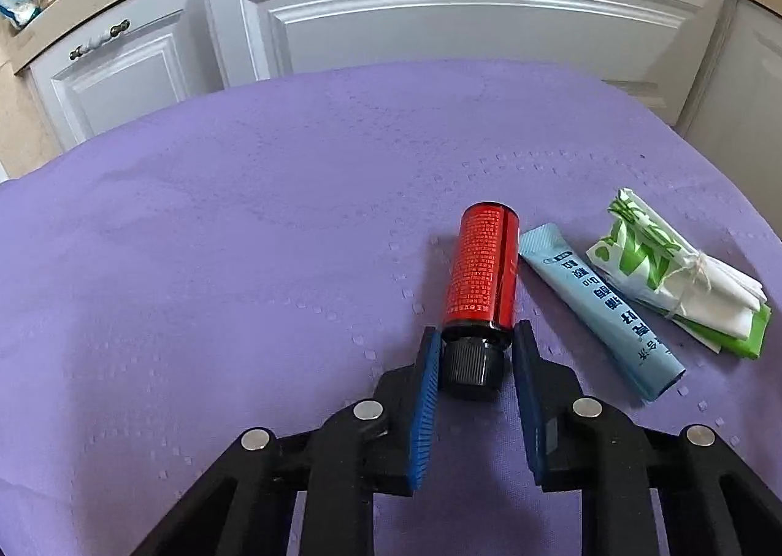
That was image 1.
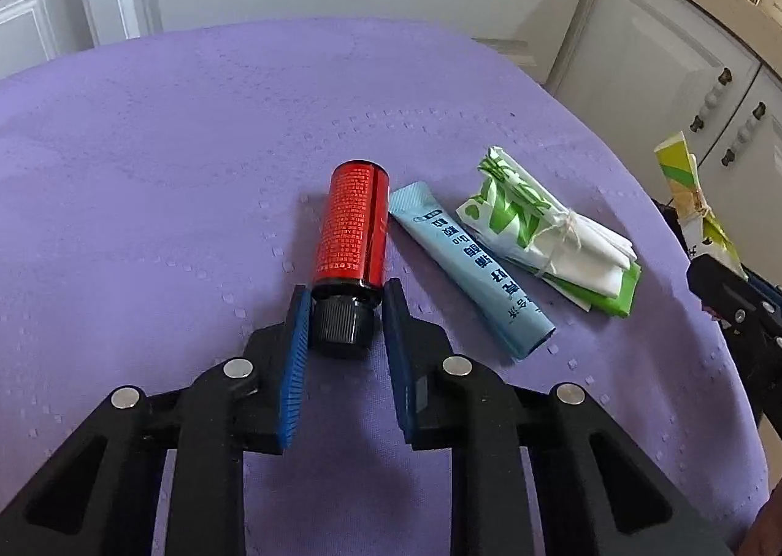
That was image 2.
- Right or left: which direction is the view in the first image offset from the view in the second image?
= left
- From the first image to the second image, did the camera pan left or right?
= right
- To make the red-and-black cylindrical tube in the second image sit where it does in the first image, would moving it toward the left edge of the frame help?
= no
